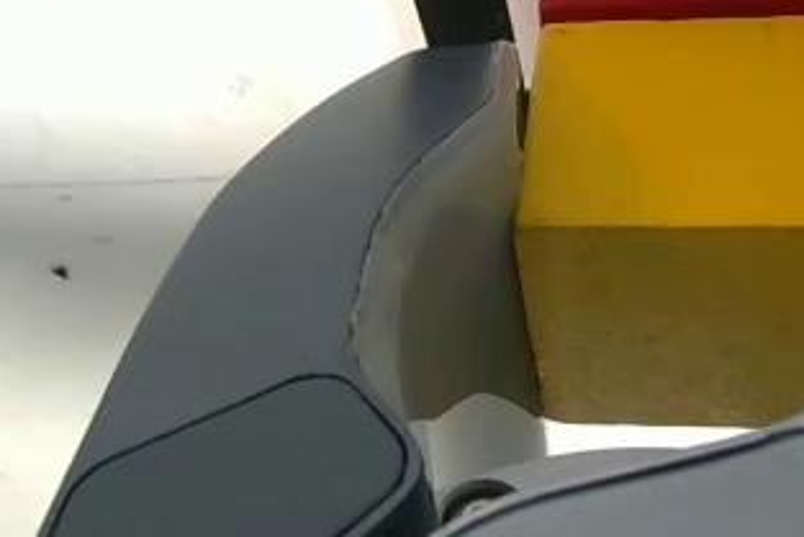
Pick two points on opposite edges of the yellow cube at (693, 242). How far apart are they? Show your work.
True span ≈ 5.1 cm
Endpoints: (693, 21), (693, 422)
Span in pixels = 422 - 21 = 401 px
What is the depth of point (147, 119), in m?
0.227
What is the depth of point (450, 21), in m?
0.198
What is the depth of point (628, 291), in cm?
11.5
